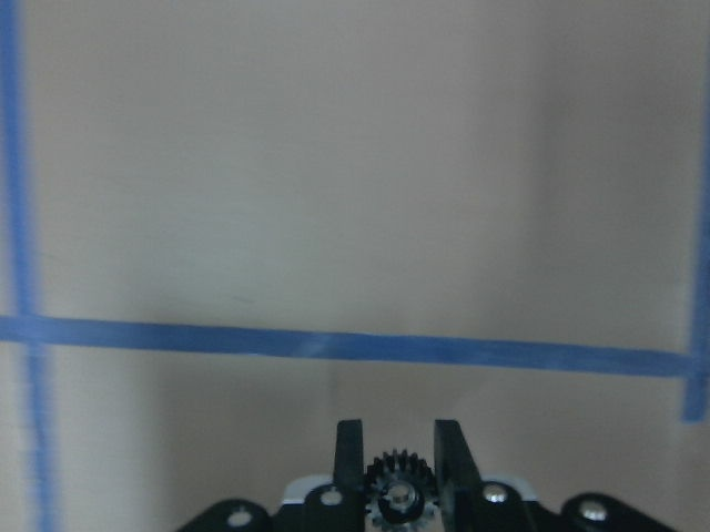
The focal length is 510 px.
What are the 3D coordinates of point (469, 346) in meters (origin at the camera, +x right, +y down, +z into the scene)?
(0.042, 0.030, 0.194)

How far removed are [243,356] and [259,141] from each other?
0.080 m

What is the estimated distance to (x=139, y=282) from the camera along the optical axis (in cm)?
19.3

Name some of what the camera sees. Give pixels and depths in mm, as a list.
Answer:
- small black bearing gear (398, 488): 123 mm

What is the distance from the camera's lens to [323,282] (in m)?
0.192

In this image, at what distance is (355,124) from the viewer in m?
0.184

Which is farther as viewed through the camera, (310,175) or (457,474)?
(310,175)

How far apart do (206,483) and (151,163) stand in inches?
4.93

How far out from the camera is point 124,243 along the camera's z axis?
191 mm

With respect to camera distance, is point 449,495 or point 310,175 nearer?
point 449,495

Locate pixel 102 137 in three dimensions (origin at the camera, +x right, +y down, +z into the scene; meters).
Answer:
(-0.093, -0.047, 0.186)

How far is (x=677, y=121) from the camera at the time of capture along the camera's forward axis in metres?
0.183

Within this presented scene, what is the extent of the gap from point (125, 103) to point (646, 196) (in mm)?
191

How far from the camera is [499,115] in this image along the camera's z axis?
0.183 m

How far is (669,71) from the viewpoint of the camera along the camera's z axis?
0.592 ft

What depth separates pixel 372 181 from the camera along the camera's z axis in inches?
7.35

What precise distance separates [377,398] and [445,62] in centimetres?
12.6

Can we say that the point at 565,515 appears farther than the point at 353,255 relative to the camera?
No
